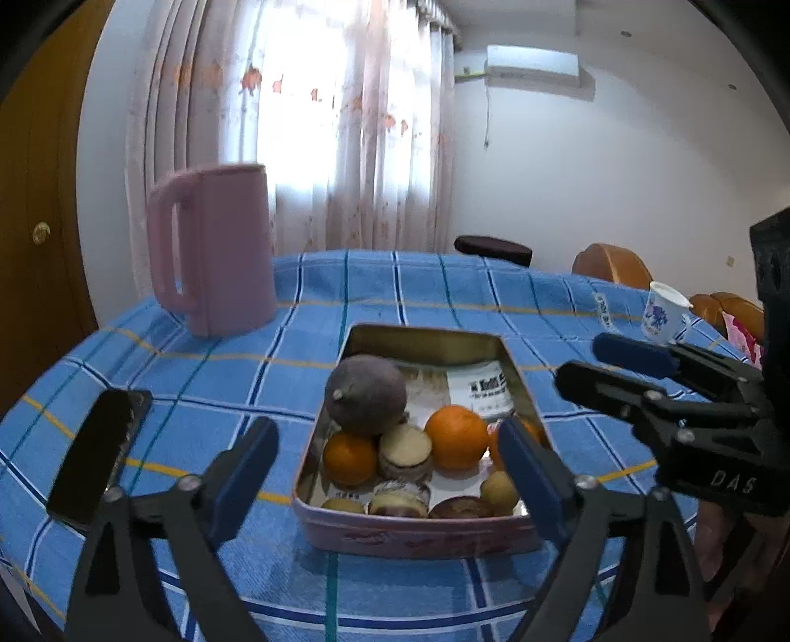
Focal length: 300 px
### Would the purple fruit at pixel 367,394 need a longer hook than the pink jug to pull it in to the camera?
No.

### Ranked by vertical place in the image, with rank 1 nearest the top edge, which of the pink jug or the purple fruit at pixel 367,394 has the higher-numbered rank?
The purple fruit.

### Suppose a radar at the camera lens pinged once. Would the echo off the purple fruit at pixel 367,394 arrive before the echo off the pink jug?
Yes.

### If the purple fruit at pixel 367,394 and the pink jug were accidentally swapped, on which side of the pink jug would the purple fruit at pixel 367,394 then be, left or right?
Left.

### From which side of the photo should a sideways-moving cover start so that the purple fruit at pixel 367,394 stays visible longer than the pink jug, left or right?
Left.

